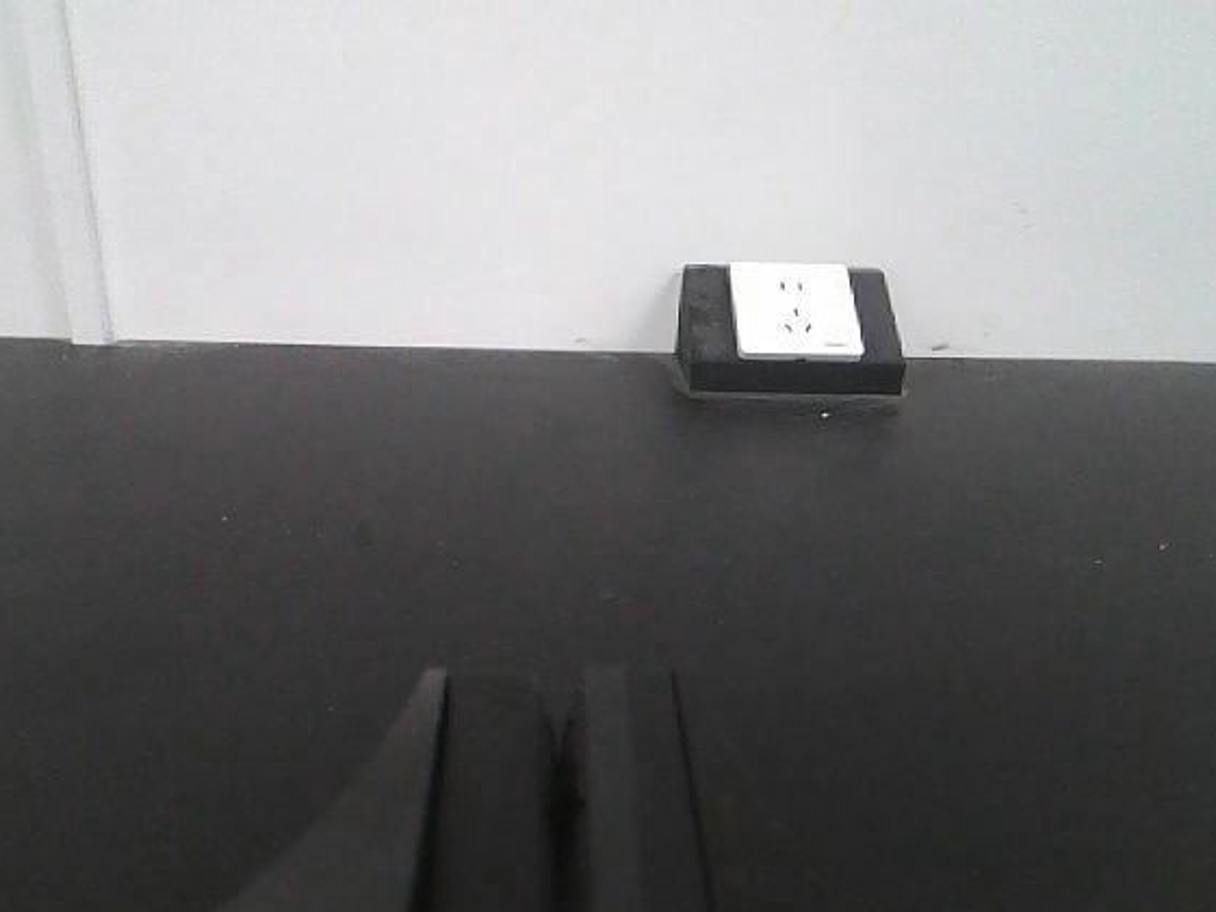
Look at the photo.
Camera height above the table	248mm
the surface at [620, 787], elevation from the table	183mm
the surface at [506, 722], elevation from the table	181mm
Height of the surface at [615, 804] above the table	183mm
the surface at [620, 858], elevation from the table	184mm
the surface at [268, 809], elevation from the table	0mm
